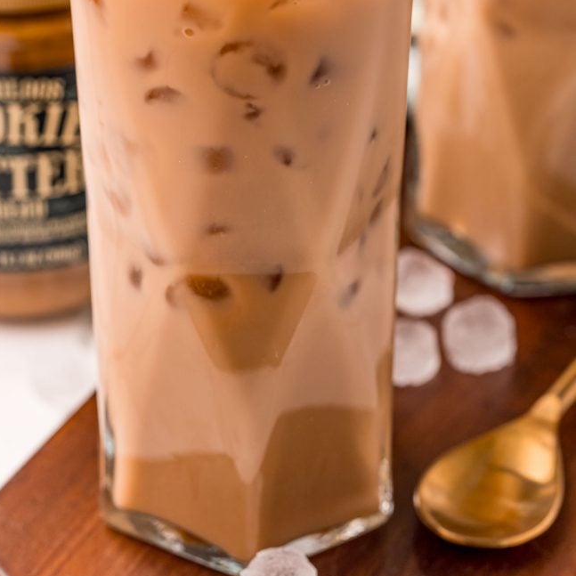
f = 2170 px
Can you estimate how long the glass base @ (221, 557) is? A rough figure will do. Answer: It's about 7 centimetres long.
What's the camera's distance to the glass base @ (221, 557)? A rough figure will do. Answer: 53 centimetres.
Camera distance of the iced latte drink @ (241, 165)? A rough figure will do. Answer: 47 centimetres or so.
